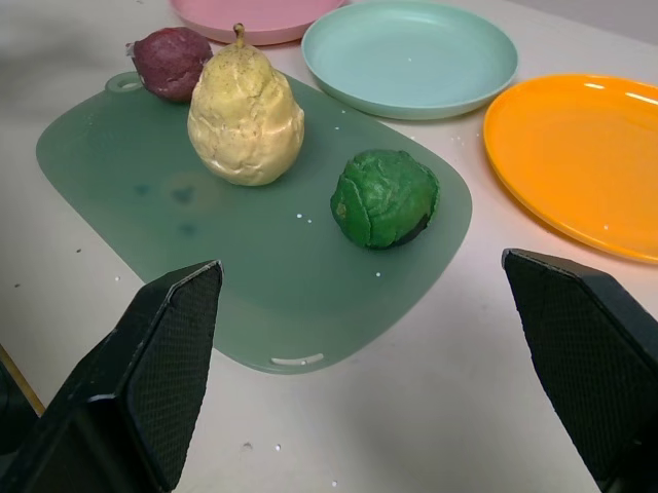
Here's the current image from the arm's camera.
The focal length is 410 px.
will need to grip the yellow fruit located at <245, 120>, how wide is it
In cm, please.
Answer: 7.0
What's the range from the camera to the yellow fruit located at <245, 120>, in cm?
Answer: 23.1
